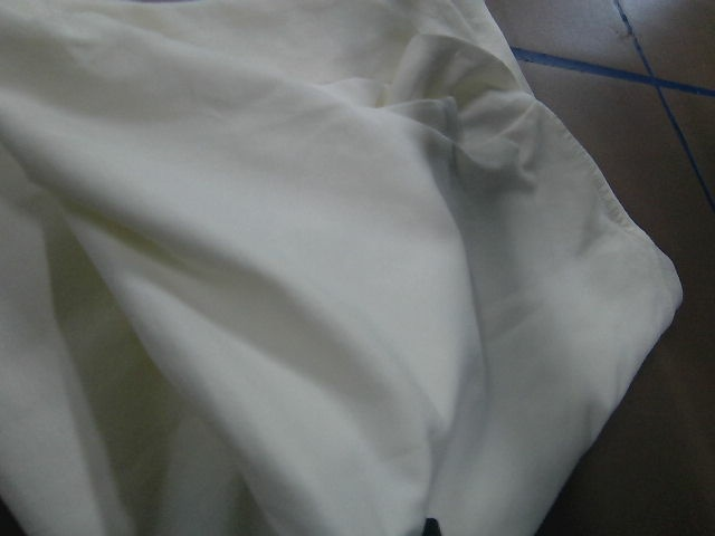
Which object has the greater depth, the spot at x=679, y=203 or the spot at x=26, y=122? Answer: It would be the spot at x=679, y=203.
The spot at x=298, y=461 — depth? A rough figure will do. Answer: It's about 14 centimeters away.
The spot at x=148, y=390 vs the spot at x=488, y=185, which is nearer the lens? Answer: I'd say the spot at x=148, y=390.
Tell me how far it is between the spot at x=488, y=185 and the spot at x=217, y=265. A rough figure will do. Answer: roughly 18 centimeters
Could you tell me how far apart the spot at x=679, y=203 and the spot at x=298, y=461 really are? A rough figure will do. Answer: Estimated: 43 centimeters.
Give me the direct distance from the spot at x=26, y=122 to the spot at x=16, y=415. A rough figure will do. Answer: Roughly 8 centimeters.
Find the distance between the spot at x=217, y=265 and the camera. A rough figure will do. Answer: I'd say 16 centimeters.
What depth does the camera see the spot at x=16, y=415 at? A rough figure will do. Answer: It's roughly 14 centimeters from the lens.
